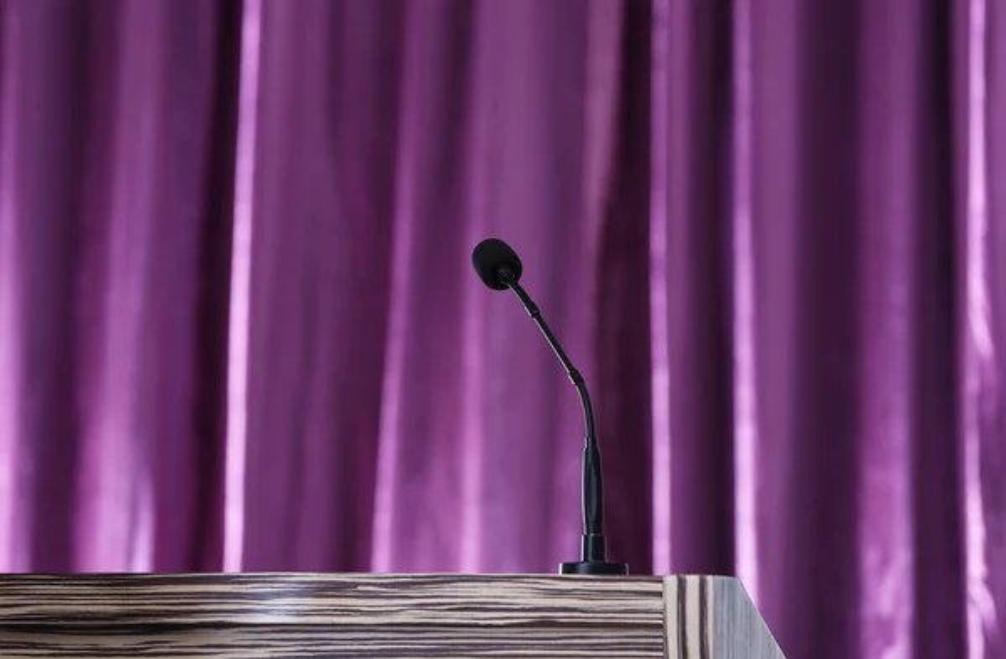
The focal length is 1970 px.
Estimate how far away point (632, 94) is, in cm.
220.0
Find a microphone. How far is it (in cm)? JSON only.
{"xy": [592, 540], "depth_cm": 160.0}
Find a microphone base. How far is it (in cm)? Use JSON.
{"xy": [592, 569], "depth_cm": 150.0}
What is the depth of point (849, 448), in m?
2.087
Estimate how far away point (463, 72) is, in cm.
218.6
